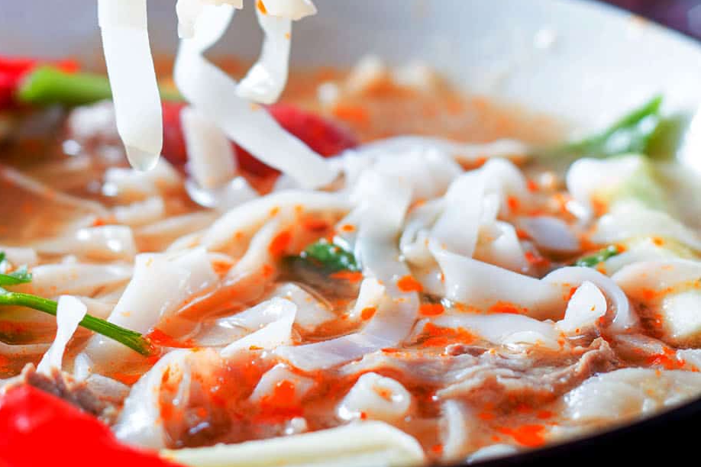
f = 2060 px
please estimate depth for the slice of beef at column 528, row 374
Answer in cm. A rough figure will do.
37 centimetres.

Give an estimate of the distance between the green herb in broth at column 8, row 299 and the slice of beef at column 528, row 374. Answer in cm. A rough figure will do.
10 centimetres.

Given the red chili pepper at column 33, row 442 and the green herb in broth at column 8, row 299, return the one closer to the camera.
The red chili pepper.

